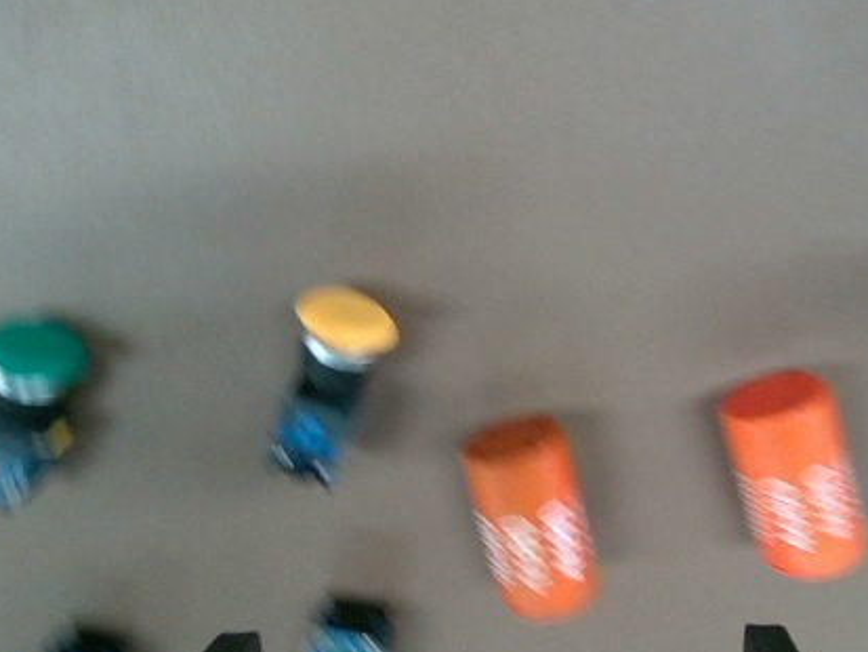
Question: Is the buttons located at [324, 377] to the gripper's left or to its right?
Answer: left

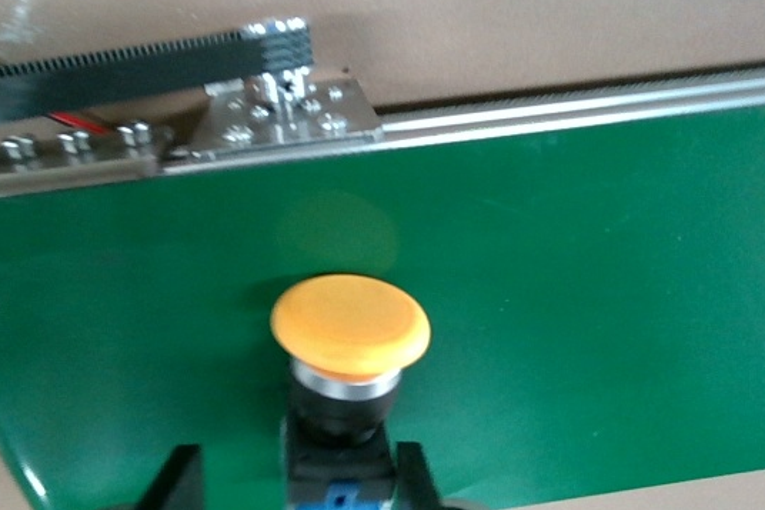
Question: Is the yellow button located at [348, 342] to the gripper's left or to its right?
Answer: right

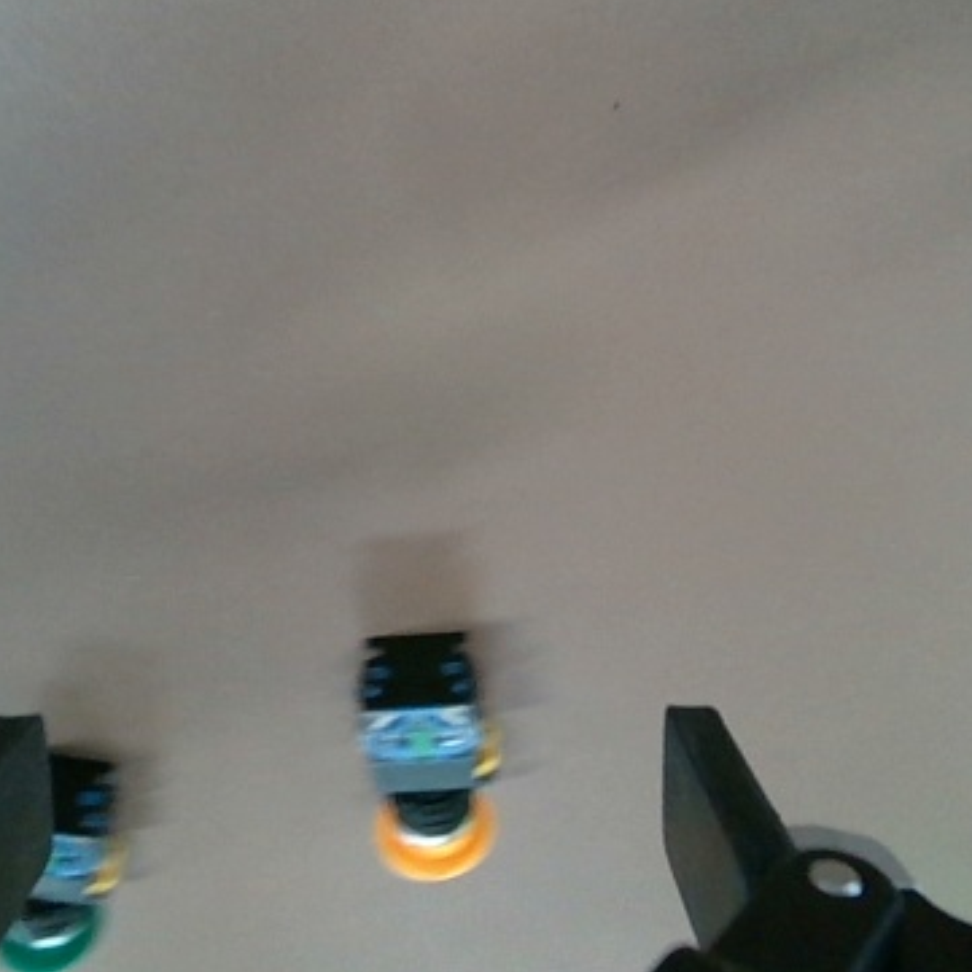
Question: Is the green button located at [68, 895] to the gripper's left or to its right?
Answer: left

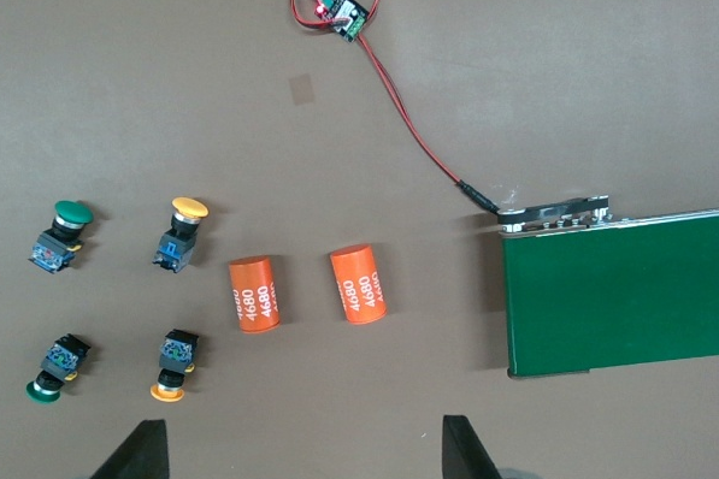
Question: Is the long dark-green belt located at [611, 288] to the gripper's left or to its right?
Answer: right

